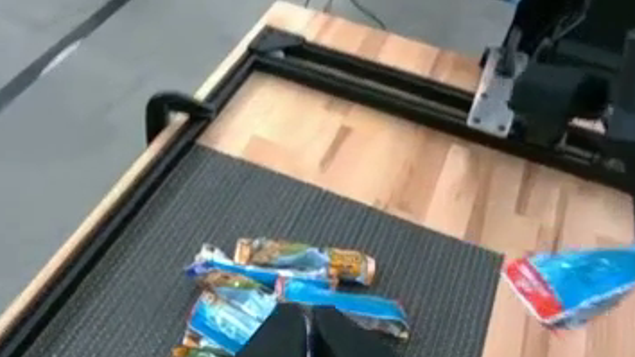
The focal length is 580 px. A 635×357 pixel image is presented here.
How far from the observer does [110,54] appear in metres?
2.131

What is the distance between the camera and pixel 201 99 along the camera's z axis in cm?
69.3

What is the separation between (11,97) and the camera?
1901 millimetres

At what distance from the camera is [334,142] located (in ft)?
2.299

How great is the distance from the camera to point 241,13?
7.952 feet

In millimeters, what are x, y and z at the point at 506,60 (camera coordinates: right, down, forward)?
(254, -159, 839)

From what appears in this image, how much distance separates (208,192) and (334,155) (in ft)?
0.517

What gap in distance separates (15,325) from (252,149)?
31.8 cm

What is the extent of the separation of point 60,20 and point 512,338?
7.298ft

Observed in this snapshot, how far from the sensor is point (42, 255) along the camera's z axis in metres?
1.466

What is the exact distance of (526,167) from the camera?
71.7 cm

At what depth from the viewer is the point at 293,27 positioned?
850 mm

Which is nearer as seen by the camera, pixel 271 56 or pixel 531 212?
pixel 531 212

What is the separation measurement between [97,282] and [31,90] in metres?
1.675

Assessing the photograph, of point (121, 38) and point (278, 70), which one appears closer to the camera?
point (278, 70)

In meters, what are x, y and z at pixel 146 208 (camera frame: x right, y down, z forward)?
(-0.178, 0.031, 0.588)

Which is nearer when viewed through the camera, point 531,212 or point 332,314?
point 332,314
